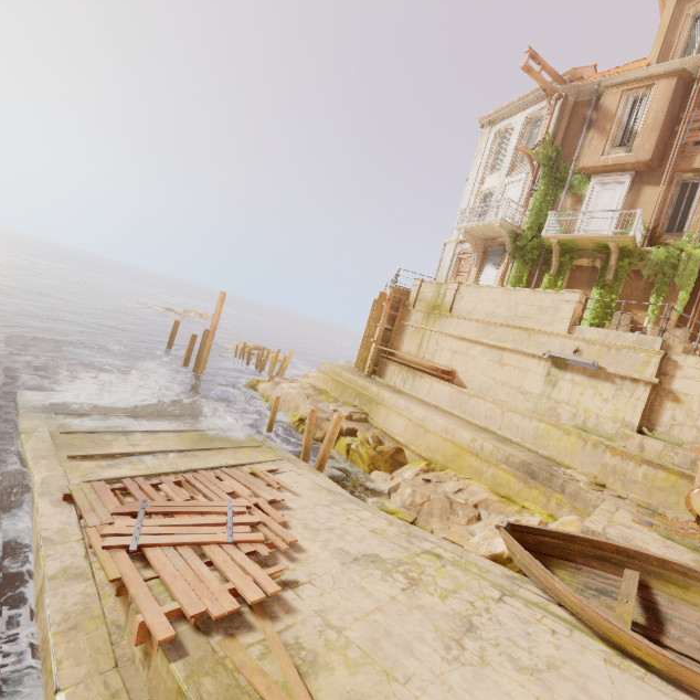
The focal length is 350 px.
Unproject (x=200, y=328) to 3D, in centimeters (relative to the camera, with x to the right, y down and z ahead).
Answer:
(-2093, -299, 4950)

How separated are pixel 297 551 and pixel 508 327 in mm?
11137

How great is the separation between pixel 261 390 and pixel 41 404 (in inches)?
388

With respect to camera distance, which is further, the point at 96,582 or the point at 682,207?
the point at 682,207

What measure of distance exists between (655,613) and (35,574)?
33.0 feet

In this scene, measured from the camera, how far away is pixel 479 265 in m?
21.4

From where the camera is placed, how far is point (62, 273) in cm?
7359

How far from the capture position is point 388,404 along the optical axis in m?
15.3

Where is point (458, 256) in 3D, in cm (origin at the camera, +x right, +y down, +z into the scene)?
(714, -611, 2313)

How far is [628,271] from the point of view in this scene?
1558 cm

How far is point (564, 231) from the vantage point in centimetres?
1782

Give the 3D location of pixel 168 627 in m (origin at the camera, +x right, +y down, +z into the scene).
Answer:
(-2.15, 3.28, 4.19)

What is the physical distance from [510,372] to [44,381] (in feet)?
64.5

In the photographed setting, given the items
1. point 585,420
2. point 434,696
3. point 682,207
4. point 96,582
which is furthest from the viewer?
point 682,207

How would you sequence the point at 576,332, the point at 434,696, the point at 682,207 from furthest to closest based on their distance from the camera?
the point at 682,207 > the point at 576,332 > the point at 434,696

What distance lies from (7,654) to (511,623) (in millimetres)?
7461

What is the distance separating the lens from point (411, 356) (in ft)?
56.6

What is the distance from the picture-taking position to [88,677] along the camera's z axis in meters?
4.12

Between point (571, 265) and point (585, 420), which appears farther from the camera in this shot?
point (571, 265)

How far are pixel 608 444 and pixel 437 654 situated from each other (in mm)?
8070

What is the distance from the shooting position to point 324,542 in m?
7.19

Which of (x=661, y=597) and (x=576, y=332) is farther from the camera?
(x=576, y=332)

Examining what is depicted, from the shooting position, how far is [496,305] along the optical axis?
1454 centimetres
